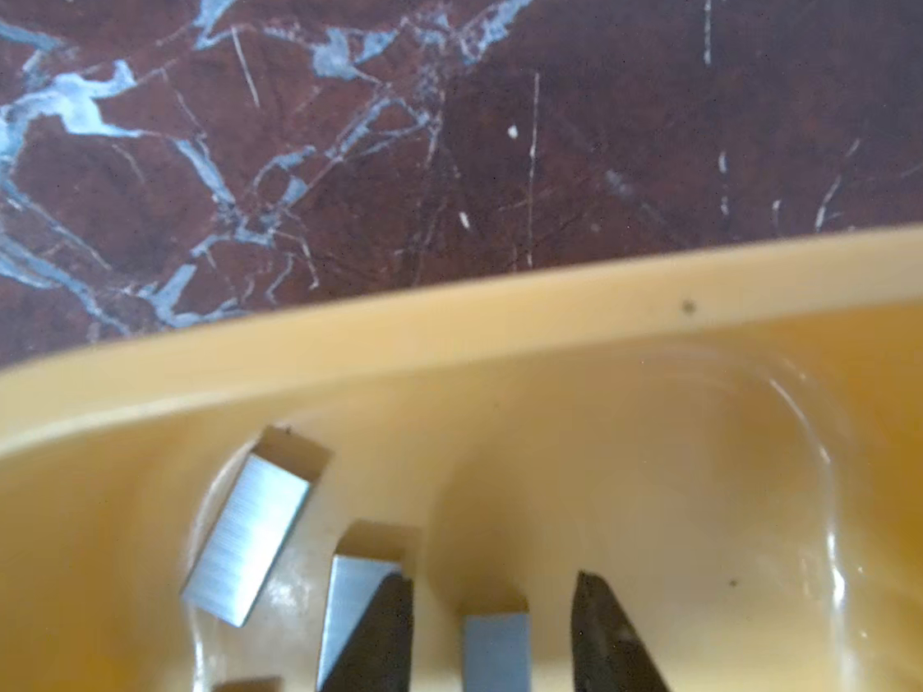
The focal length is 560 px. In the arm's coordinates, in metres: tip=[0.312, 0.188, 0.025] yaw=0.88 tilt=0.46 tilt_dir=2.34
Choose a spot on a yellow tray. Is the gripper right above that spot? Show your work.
Yellow tray: at (848, 469)
Spot straight below the gripper: (476, 565)
Offset right in the image ≈ 0.074 m
Offset up in the image ≈ 0.016 m
Image right, in the arm's axes = (cos(yaw), sin(yaw)) = (cos(0.88), sin(0.88)) = (0.637, 0.771)
Image up, in the arm's axes = (-sin(yaw), cos(yaw)) = (-0.771, 0.637)
Move = offset right × image right + offset up × image up = 0.074 × (0.637, 0.771) + 0.016 × (-0.771, 0.637) = (0.035, 0.067) m
New position = tip + move = (0.312, 0.188) + (0.035, 0.067) = (0.347, 0.255) m
Length of the move = √(0.035² + 0.067²) = 0.076 m
Lined up (within 0.02 m)? 0.076 ≥ 0.02, so no
